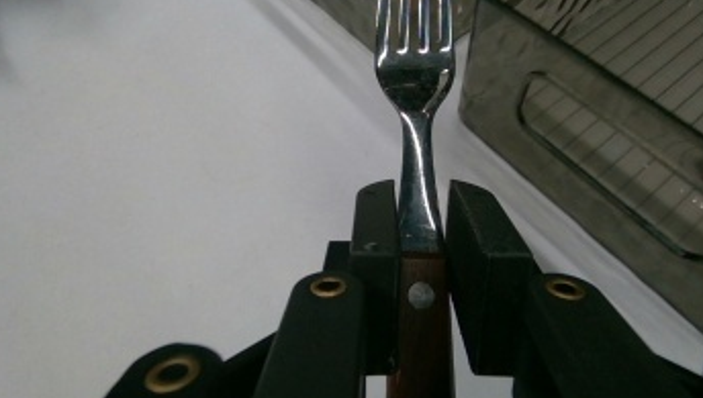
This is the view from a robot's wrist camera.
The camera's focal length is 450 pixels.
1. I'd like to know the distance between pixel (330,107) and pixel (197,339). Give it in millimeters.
127 millimeters
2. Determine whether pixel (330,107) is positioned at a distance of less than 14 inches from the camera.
yes
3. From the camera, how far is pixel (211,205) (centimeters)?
21.5 centimeters
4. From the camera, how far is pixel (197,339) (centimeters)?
18.5 centimeters
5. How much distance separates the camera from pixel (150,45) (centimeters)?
27.4 centimeters
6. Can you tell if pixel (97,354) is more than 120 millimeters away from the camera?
yes
